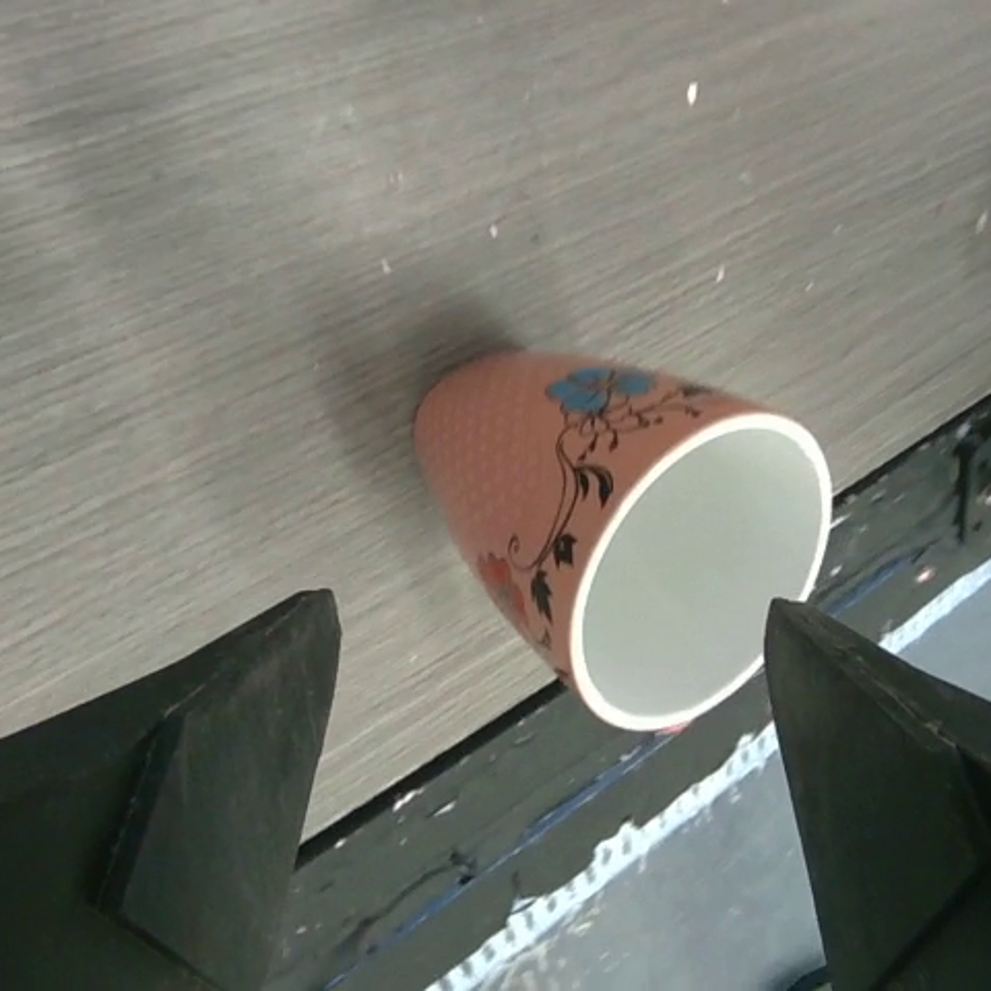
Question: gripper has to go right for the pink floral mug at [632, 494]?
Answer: Yes.

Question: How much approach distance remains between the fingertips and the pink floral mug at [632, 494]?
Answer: Approx. 3.4 cm.

